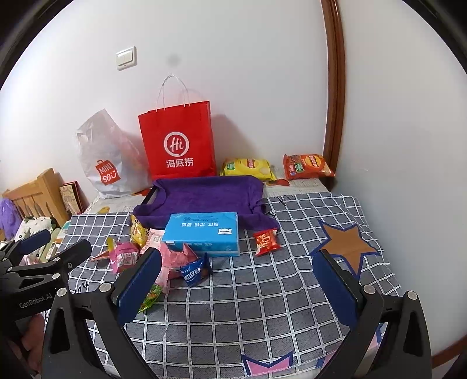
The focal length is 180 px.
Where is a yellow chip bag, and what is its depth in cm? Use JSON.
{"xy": [258, 169], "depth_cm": 61.9}
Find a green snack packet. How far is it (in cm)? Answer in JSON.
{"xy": [154, 292], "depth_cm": 26.0}
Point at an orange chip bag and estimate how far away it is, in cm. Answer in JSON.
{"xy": [305, 166], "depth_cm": 63.0}
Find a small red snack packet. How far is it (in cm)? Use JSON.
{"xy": [266, 242], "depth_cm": 36.7}
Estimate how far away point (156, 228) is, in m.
0.424
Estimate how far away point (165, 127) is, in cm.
49.4
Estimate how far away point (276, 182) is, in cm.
62.2
